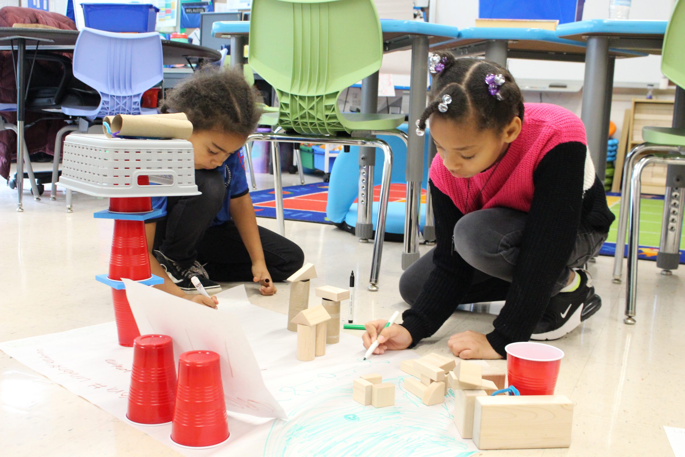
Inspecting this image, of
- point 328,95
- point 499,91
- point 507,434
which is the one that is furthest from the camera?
point 328,95

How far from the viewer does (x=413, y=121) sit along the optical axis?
1.72 m

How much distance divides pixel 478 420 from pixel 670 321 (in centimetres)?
91

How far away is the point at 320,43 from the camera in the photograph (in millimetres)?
1584

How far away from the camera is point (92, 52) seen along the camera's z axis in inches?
104

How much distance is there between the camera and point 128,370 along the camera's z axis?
39.6 inches

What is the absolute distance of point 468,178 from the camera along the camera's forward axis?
1.27m

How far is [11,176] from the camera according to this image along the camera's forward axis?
4.07m

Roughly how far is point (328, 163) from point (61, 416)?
156 inches

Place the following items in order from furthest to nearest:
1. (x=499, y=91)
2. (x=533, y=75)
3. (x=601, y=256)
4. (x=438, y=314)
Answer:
(x=533, y=75)
(x=601, y=256)
(x=438, y=314)
(x=499, y=91)

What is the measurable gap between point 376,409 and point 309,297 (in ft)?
1.87

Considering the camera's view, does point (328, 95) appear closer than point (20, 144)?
Yes

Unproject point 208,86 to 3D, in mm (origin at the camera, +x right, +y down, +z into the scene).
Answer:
(-314, -332, 1355)

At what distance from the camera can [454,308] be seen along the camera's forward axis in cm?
126

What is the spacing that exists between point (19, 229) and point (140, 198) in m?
1.48

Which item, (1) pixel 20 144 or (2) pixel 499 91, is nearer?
(2) pixel 499 91

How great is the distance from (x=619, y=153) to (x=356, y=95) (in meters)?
2.31

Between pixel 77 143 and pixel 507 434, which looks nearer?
pixel 507 434

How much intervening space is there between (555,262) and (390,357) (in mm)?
365

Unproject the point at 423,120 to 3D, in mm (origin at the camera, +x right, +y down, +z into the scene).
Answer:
(149, -199, 1066)

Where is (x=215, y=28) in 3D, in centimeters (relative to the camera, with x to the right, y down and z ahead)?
(-40, -64, 185)

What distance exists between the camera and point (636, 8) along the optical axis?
467 cm

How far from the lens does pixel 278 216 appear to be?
6.77 ft
